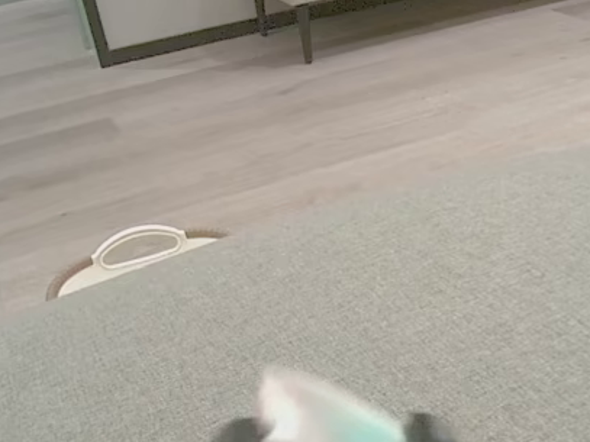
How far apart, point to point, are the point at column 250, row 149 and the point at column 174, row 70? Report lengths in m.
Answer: Close to 0.622 meters.
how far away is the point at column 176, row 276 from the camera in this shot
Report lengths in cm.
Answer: 42.4 centimeters from the camera.
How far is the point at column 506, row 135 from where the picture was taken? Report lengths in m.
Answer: It's about 1.433 meters away.
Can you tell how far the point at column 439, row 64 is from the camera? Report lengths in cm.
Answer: Roughly 183.4 centimeters from the viewpoint.
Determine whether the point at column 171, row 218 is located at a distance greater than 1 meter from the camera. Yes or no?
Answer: Yes.
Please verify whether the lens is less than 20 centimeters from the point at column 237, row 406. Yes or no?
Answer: No.
